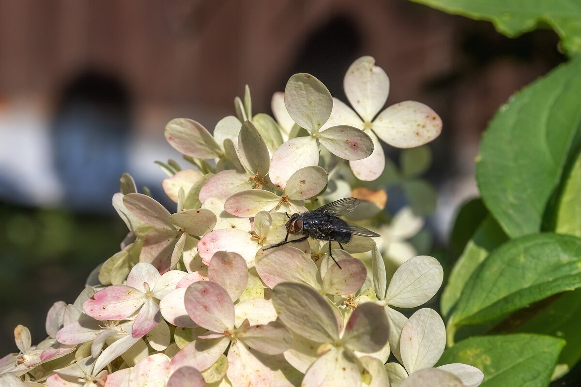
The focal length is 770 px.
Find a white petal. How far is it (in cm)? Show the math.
Pixel: (305, 311)
Edges: (275, 286), (337, 339)
Size in the image = sqrt((337 - 275)^2 + (339 - 286)^2) = 82 px
Actual size ≈ 1.0 cm
Depth = focal length * actual size / size in the image = 770 * 1.0 / 82 = 9.4 cm
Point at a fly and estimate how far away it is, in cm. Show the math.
Pixel: (326, 225)
Edges: (264, 249), (378, 234)
Size in the image = sqrt((378 - 264)^2 + (249 - 234)^2) = 115 px
Actual size ≈ 1.7 cm
Depth = focal length * actual size / size in the image = 770 * 1.7 / 115 = 11.4 cm
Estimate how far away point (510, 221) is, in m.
0.145
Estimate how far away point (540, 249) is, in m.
0.131
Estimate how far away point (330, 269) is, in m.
0.103
